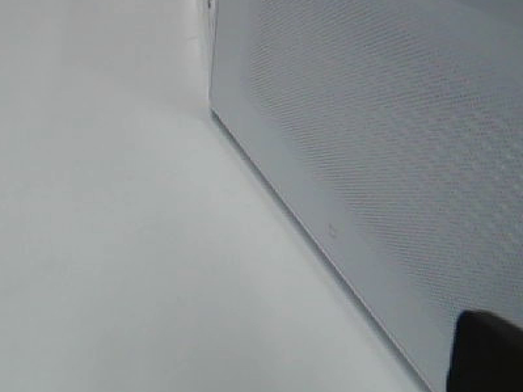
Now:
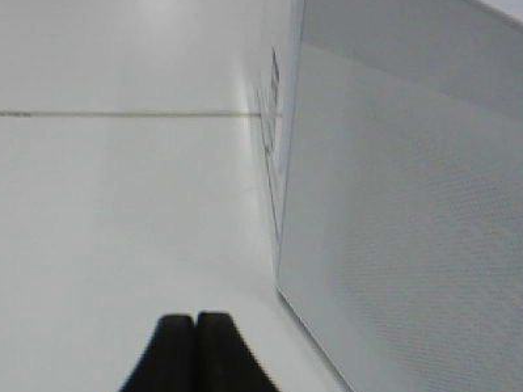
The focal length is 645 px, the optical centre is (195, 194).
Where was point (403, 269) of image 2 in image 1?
[294, 64]
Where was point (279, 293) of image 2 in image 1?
[213, 111]
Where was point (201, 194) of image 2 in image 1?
[151, 41]
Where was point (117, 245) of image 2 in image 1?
[80, 78]
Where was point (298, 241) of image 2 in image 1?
[225, 63]
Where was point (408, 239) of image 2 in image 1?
[297, 39]
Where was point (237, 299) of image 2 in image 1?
[179, 118]
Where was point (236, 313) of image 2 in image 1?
[177, 128]
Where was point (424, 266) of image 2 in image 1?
[306, 58]
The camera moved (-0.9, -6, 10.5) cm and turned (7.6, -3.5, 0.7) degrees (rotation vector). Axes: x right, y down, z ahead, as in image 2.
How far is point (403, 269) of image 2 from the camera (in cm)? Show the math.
Match in image 1: (294, 64)
Lens distortion: small
With the camera's turn undone = (294, 64) rotated by (-7.6, 3.5, -0.7) degrees = (332, 149)
Shift in y = 149 - 269 = -120 px
Pixels from centre = 149 - 194 = -45 px
Depth = (focal length * move down - pixels from centre * move ahead) / shift = (645 * (-6) - (-45) * 10.5) / (-120) = (-3870 - (-472.5)) / (-120) = -3397.5 / (-120) = 28.3 cm
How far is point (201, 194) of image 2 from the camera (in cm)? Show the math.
Match in image 1: (151, 41)
Lens distortion: small
With the camera's turn undone = (151, 41) rotated by (-7.6, 3.5, -0.7) degrees = (190, 130)
Shift in y = 130 - 194 = -64 px
Pixels from centre = 130 - 194 = -64 px
Depth = (focal length * move down - pixels from centre * move ahead) / shift = (645 * (-6) - (-64) * 10.5) / (-64) = (-3870 - (-672)) / (-64) = -3198 / (-64) = 50.0 cm
